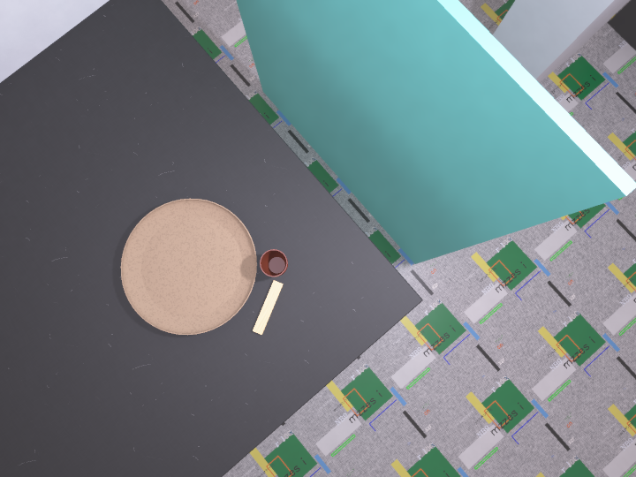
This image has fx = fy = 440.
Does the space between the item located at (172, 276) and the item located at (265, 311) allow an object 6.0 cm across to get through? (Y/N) N.
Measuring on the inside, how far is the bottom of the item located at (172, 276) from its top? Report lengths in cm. 1.9
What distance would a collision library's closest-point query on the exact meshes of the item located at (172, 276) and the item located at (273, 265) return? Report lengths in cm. 1.4
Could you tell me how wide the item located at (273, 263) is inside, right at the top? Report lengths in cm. 4.7
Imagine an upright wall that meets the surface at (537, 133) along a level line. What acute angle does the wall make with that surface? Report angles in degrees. 0
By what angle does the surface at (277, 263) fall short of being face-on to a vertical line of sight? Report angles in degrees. 1
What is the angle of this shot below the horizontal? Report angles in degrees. 83
